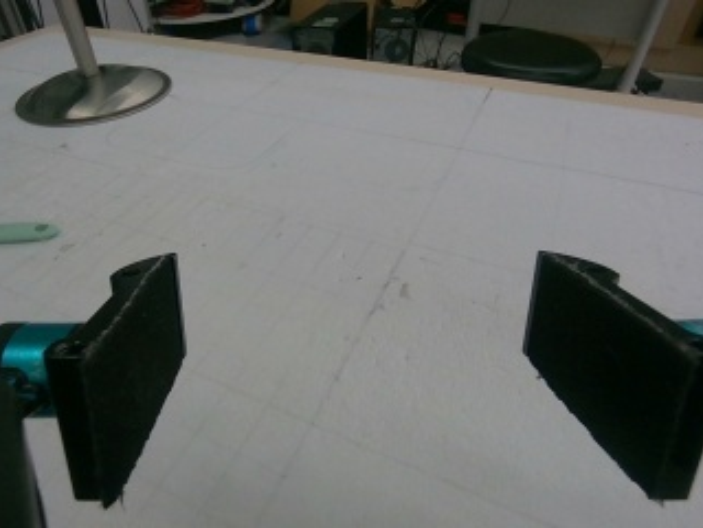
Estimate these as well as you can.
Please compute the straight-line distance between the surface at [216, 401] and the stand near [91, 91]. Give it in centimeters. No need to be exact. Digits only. 37
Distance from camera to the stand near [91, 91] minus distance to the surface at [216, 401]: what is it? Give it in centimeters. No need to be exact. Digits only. 23
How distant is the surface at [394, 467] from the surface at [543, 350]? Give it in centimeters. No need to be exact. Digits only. 10
